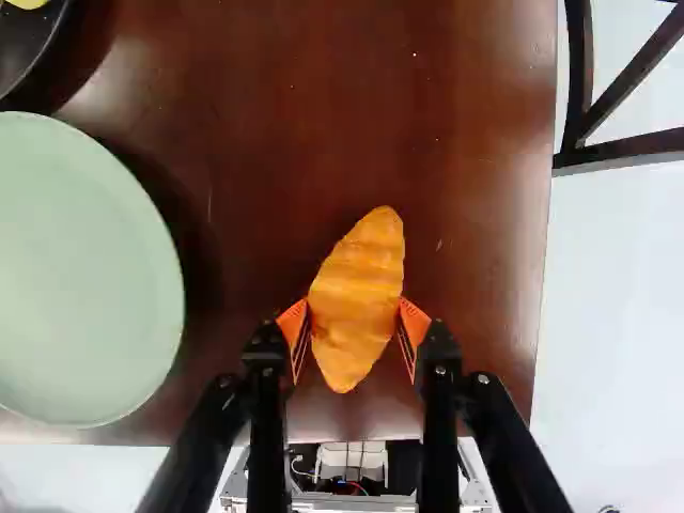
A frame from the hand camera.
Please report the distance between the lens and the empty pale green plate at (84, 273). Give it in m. Estimated at 0.190 m.
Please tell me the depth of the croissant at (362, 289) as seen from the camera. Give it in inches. Approximately 6.4 in.
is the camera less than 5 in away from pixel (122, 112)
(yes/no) no
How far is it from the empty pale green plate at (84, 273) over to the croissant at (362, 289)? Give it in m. 0.214 m or so.
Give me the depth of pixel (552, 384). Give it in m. The camera is 1.014 m from pixel (552, 384).
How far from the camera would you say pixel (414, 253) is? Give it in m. About 0.198 m.
